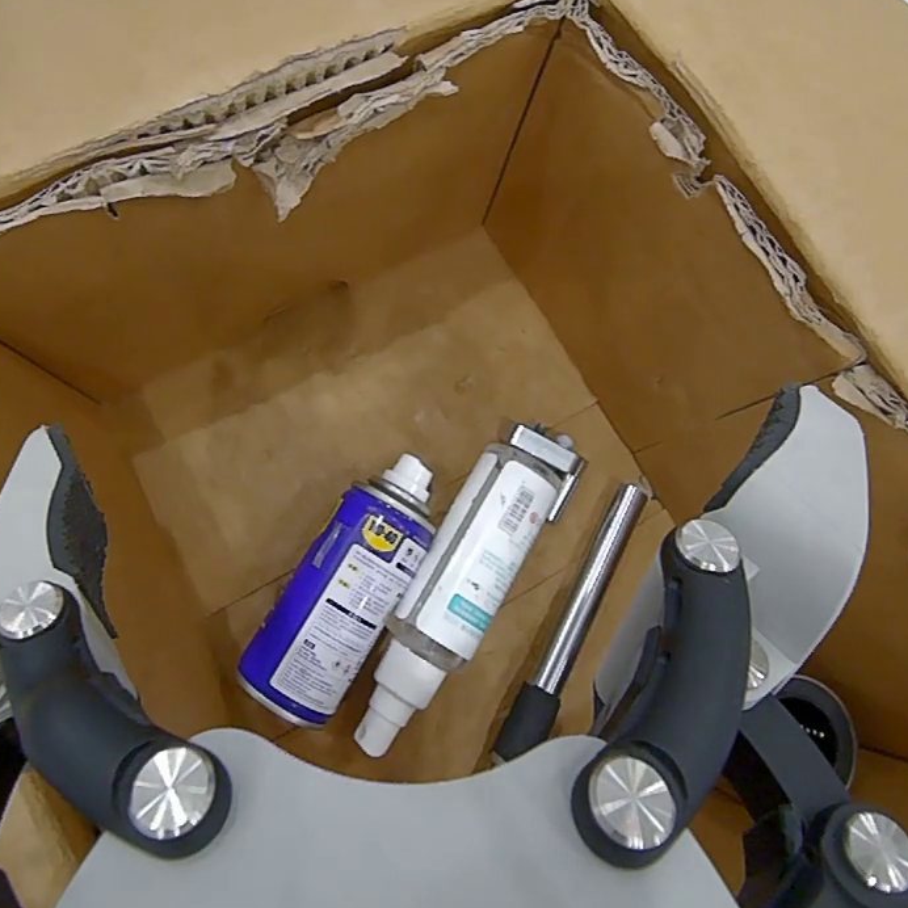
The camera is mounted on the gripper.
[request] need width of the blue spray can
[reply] 0.042 meters
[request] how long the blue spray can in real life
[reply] 0.112 meters
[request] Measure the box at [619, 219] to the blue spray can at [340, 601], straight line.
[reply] 0.187 meters
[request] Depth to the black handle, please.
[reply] 0.291 meters
